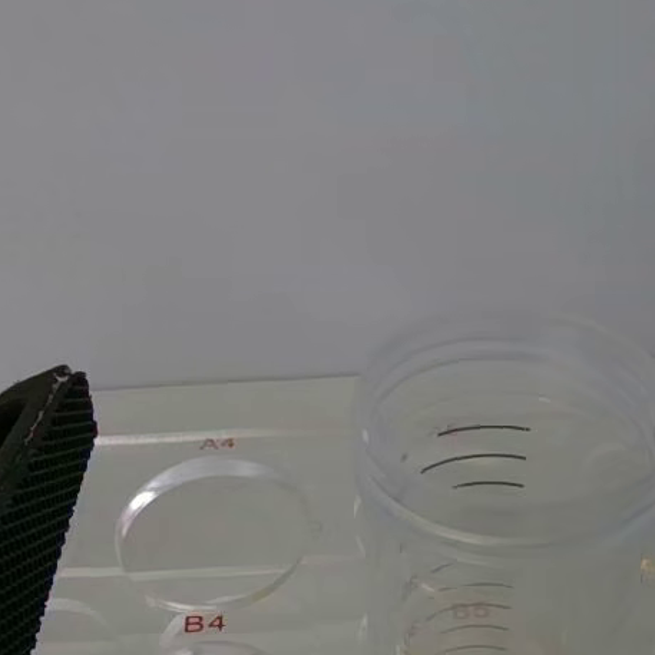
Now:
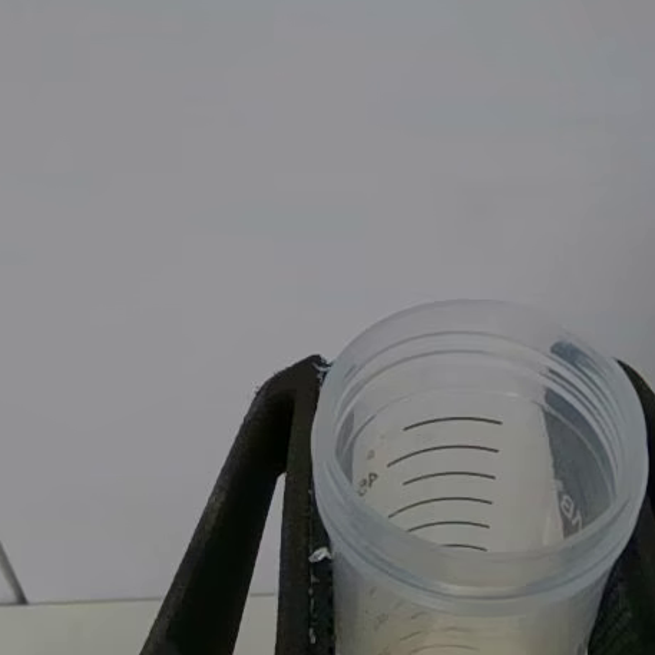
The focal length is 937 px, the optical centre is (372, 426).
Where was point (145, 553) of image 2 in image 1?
[52, 298]
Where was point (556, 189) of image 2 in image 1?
out of view
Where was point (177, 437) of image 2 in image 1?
[72, 48]
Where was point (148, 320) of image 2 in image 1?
out of view
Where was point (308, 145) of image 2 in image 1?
out of view
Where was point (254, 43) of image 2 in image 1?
out of view
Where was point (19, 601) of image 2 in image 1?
out of view
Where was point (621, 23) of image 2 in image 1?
out of view
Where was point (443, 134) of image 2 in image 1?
out of view
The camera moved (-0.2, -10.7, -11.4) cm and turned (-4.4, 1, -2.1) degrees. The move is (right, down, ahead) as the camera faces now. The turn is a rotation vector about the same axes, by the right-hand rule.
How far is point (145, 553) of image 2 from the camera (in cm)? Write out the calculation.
Same point in image 1: (52, 298)
Lens distortion: small
Corrected for the turn = (52, 298) rotated by (4.4, -1, 2.1) degrees = (35, 210)
Shift in y = 210 − 553 = -343 px
Pixels from centre = 210 − 426 = -216 px
Depth = (focal length × move down − pixels from centre × move ahead) ÷ shift = (937 × (-10.7) − (-216) × (-11.4)) ÷ (-343) = (-10025.9 − 2462.4) ÷ (-343) = -12488.3 ÷ (-343) = 36.4 cm
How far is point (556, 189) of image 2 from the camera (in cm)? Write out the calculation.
Same point in image 1: out of view, so can't triangulate
Estimated depth ≈ 25.4 cm
